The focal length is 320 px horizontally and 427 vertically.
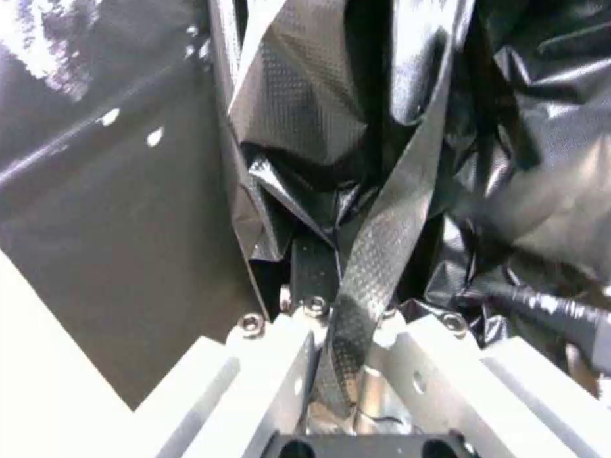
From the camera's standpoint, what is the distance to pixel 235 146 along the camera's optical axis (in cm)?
9.6

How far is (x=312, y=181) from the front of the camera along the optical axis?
100 mm

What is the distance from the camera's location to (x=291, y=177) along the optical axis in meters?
0.10

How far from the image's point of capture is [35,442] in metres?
0.12

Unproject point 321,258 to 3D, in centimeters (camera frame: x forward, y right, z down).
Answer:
(10.0, 0.5, 0.7)

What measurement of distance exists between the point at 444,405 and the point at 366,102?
2.36 inches

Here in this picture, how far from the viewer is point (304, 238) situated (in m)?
0.11

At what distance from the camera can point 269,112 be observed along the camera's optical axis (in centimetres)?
9.1

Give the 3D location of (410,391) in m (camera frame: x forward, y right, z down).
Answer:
(0.069, 0.023, 0.026)

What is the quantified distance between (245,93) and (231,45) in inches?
0.65

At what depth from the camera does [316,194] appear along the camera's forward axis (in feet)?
0.33

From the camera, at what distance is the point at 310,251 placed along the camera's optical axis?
4.03 inches
